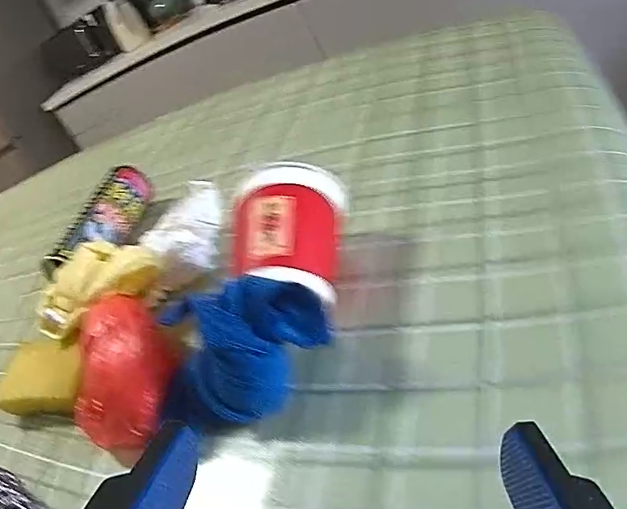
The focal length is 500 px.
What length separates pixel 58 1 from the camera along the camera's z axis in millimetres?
2243

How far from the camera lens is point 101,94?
1997 millimetres

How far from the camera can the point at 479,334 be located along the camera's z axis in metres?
0.221

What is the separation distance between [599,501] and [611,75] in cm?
182.0

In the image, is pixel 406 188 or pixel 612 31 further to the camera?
pixel 612 31

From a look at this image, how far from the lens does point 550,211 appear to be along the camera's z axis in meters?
0.259

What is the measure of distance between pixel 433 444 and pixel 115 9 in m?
2.158

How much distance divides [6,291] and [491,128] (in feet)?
1.746

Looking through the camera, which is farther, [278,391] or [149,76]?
[149,76]

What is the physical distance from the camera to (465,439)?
0.185m

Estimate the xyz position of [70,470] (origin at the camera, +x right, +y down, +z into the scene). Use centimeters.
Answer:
(-15.4, 13.0, 26.1)

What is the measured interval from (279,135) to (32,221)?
1.320ft

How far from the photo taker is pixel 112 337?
0.256 metres

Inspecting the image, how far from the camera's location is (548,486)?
0.247 feet

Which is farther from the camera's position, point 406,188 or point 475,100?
point 475,100

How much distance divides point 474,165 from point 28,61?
101.23 inches

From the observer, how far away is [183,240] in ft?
1.119

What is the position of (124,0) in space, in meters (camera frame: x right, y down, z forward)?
(-0.817, -1.100, 1.823)

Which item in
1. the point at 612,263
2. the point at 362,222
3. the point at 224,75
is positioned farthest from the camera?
the point at 224,75

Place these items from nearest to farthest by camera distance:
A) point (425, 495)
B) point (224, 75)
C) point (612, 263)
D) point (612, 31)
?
point (425, 495) → point (612, 263) → point (612, 31) → point (224, 75)

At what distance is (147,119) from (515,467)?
7.195ft

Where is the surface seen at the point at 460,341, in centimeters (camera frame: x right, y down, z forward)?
(6.9, 4.0, 22.3)

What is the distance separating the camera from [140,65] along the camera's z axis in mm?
1858
